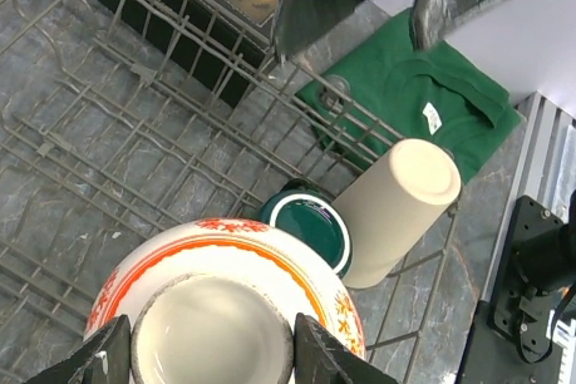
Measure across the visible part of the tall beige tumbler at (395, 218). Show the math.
True size ≈ 7.0 cm
Edge pixels: (356, 179), (417, 240)
Size in the image = √((417 − 356)² + (240 − 179)²) = 86 px
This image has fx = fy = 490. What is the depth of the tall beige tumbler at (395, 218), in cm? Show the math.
Distance = focal length × true size ÷ size in the image = 490 × 7.0 ÷ 86 = 39.9 cm
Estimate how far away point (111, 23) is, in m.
0.501
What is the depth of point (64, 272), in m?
0.398
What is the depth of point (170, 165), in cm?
46.6
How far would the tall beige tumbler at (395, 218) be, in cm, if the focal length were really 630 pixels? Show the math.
Distance = focal length × true size ÷ size in the image = 630 × 7.0 ÷ 86 = 51.3 cm
